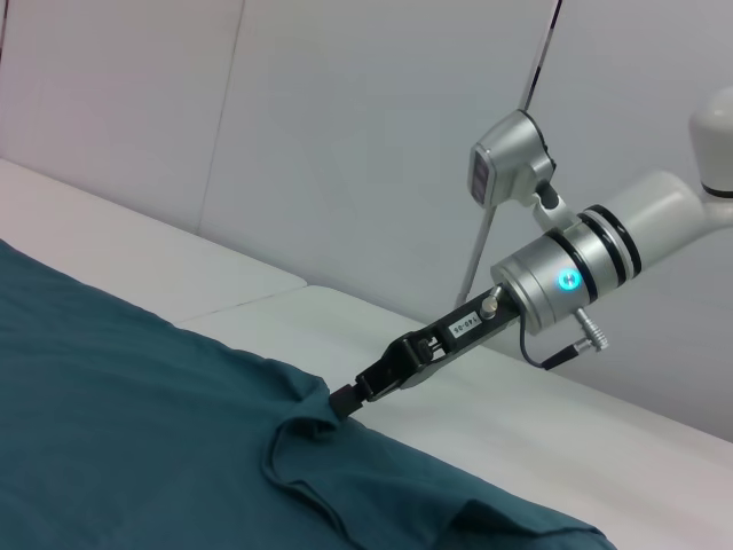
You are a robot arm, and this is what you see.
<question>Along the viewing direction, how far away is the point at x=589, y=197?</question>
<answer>30.1 inches</answer>
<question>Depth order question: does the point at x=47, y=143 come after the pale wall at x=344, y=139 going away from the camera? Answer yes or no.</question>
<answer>yes</answer>
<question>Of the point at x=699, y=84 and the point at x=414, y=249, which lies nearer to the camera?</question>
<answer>the point at x=699, y=84</answer>
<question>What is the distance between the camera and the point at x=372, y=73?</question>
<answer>33.0 inches</answer>
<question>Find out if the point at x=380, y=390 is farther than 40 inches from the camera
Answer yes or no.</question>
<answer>no</answer>
